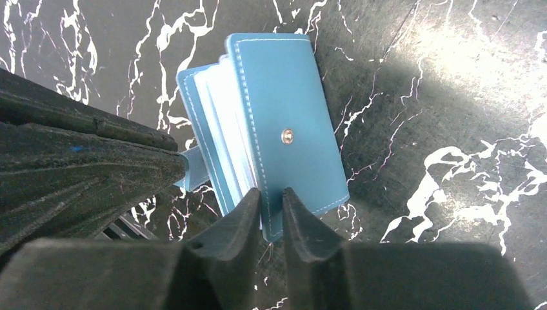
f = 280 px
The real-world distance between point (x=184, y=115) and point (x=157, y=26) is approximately 0.072 m.
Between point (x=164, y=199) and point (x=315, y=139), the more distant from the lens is point (x=164, y=199).
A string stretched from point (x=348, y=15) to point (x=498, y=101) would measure 0.093 m.
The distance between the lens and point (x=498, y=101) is 0.145 m.
